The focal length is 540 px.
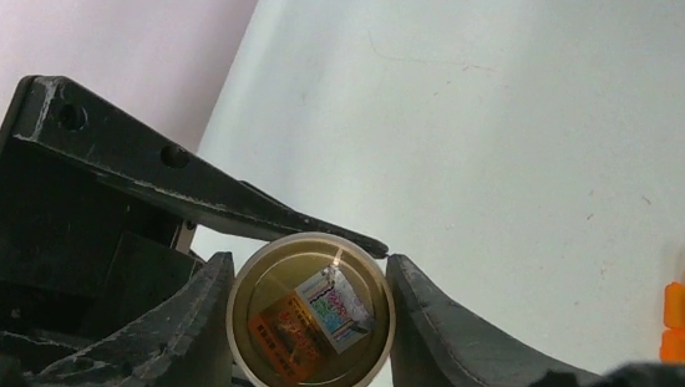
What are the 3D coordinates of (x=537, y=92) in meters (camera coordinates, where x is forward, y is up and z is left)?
(0.442, 0.081, -0.157)

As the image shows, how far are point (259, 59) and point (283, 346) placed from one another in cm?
62.5

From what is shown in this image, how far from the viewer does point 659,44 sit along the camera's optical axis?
0.391 m

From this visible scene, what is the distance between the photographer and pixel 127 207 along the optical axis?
186 millimetres

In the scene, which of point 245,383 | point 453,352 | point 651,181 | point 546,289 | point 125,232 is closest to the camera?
point 453,352

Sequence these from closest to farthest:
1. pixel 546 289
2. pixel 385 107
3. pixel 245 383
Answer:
pixel 245 383, pixel 546 289, pixel 385 107

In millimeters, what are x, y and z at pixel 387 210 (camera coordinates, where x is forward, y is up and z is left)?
(511, -17, -42)

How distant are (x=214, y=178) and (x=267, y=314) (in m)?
0.066

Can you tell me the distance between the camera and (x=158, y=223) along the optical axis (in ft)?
0.674

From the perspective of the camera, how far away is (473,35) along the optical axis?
0.494m

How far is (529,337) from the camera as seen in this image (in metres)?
0.399

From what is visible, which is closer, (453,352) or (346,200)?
(453,352)

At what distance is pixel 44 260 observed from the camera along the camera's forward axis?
0.528 ft

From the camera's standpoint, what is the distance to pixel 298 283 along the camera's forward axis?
12.5cm

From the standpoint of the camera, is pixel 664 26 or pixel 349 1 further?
pixel 349 1

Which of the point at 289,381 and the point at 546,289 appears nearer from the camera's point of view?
the point at 289,381

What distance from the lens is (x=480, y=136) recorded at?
0.466 m

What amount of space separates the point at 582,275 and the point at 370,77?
0.955ft

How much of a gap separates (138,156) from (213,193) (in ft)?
0.086

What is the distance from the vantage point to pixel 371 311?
12.3 cm

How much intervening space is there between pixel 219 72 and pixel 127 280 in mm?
637

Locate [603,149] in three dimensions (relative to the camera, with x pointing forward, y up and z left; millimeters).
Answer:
(398, 31, -189)

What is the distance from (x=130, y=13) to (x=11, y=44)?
0.146 m
